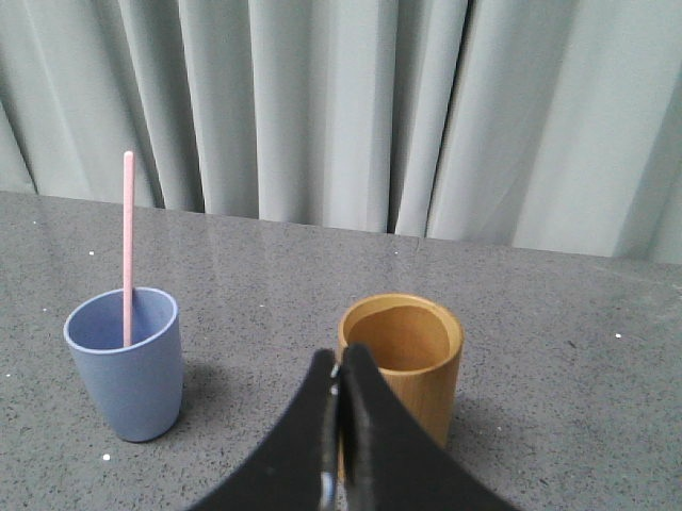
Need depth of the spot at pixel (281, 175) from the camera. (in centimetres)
72.8cm
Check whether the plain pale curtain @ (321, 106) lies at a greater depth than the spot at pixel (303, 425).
yes
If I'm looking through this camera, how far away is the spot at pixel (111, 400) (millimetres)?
380mm
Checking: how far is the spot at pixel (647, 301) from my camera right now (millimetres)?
590mm
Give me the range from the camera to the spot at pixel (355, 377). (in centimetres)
9.6cm
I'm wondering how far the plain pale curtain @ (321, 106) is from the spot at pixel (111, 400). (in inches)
17.8in
